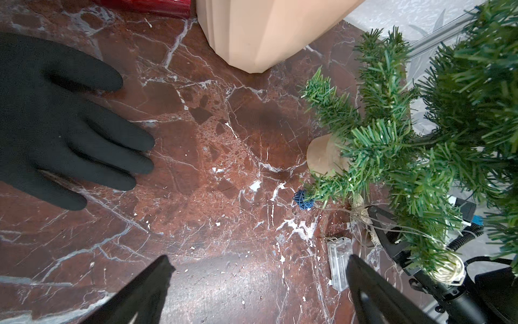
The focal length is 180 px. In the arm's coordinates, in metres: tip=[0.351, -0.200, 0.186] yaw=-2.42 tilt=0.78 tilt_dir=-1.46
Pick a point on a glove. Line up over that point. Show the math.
Glove: pixel (62, 135)
Where the gripper would land: (194, 219)
Error right in the picture: about -0.129 m
Error up in the picture: about 0.084 m
Picture right, in the arm's axes = (cos(yaw), sin(yaw)) = (cos(-2.42), sin(-2.42)) = (-0.751, -0.661)
Picture up, in the arm's axes = (-sin(yaw), cos(yaw)) = (0.661, -0.751)
Move = error right * picture right + error up * picture up = -0.129 * (-0.751, -0.661) + 0.084 * (0.661, -0.751) = (0.152, 0.022) m
New position = tip + move = (0.351, -0.200) + (0.152, 0.022) = (0.503, -0.178) m
Distance to move = sqrt(0.152^2 + 0.022^2) = 0.154 m
Lined up already (within 0.02 m)? 0.154 >= 0.02, so no
